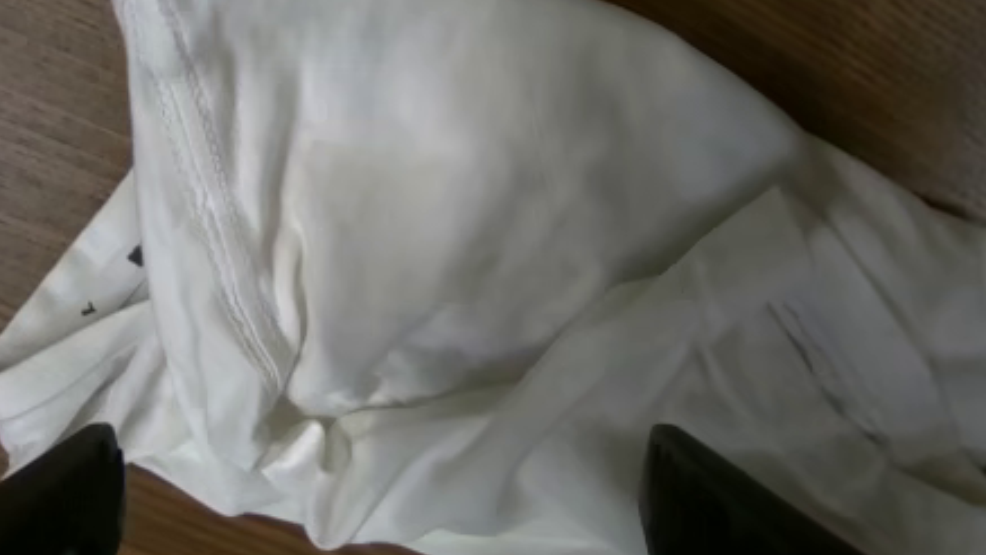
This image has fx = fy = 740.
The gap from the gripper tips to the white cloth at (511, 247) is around 3 inches.
